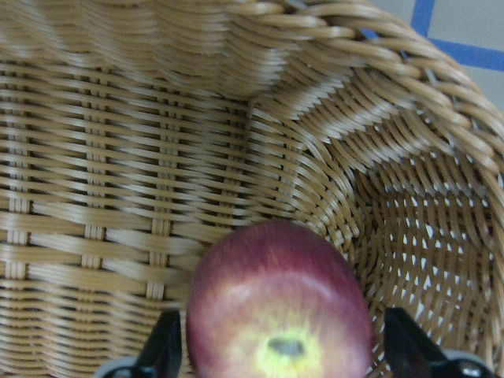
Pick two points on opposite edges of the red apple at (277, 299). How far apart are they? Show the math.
Real size ≈ 7.3 cm
Edge pixels: (189, 299), (364, 299)
Size in pixels = 364 - 189 = 175 px
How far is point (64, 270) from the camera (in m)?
0.18
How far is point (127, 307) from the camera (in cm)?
19.0
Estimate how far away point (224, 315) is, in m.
0.14
